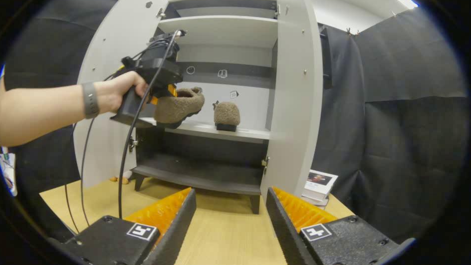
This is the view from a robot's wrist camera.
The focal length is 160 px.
The brown fuzzy shoe at (226, 110) has a width of 67 mm.
Comparing the book at (319, 184) and the brown fuzzy shoe at (226, 110), the smaller distance from the camera belongs to the brown fuzzy shoe.
